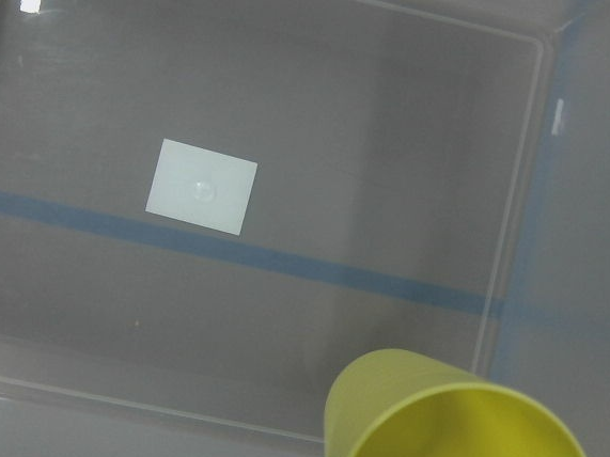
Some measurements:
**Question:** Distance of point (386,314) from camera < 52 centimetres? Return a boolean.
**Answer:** True

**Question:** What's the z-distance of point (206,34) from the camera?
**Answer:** 23.0 centimetres

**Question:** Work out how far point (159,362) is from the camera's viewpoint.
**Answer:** 23.2 centimetres

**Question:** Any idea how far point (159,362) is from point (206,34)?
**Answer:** 15.5 centimetres

